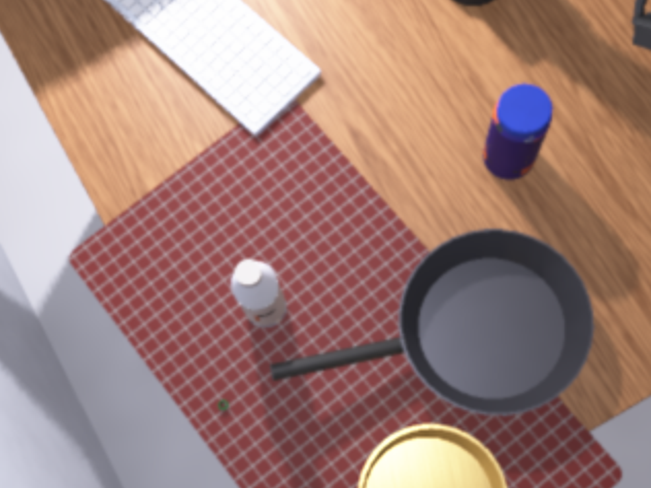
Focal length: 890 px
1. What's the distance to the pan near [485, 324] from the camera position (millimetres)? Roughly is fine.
1157 millimeters
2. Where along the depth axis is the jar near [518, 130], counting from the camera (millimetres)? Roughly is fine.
1091 millimeters
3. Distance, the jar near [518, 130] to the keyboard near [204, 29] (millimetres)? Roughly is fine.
486 millimeters
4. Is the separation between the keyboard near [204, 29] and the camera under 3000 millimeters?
yes
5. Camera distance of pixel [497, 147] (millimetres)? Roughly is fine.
1148 millimeters
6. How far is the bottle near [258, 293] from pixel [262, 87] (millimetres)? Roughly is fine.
350 millimeters
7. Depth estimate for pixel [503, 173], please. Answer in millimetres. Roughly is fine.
1203 millimeters
